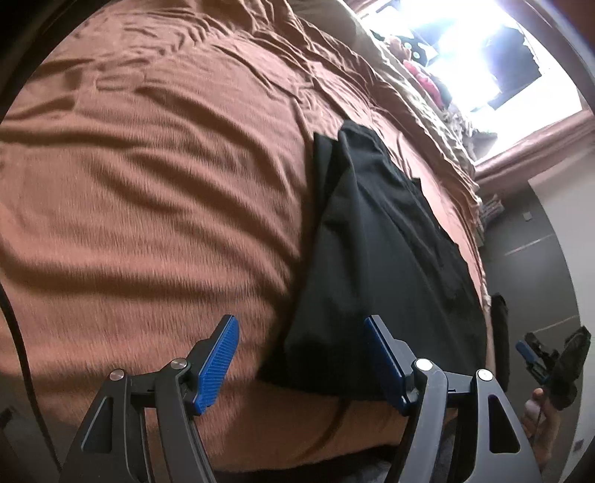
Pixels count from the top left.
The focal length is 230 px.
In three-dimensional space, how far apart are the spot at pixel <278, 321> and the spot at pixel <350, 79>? About 71.4 cm
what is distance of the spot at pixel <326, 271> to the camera About 15.3 cm
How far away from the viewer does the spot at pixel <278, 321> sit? About 14.8 cm
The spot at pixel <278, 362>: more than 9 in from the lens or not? No
